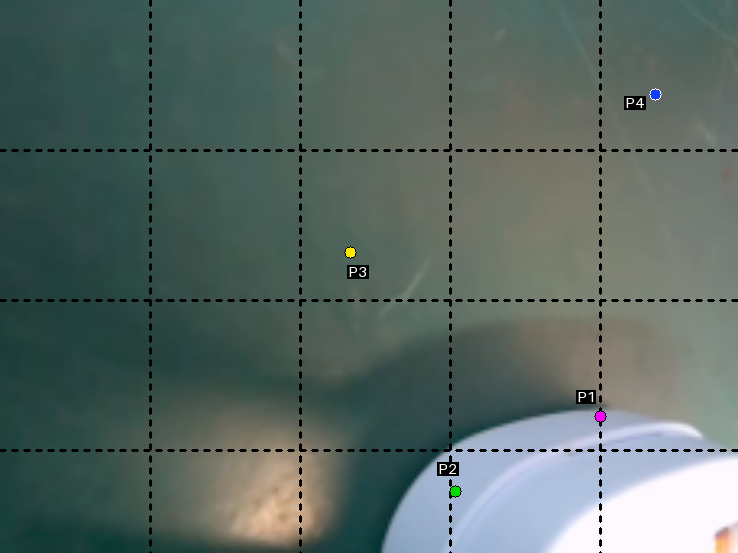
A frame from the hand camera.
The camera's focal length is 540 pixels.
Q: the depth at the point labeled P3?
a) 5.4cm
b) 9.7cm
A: b
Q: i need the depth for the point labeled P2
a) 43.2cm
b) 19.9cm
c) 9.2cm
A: c
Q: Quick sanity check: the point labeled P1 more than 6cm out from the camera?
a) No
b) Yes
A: b
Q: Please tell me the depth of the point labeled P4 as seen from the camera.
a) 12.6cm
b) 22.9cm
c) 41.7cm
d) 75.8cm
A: a
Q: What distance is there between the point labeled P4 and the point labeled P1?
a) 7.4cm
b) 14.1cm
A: a
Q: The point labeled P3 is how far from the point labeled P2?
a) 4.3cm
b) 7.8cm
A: a
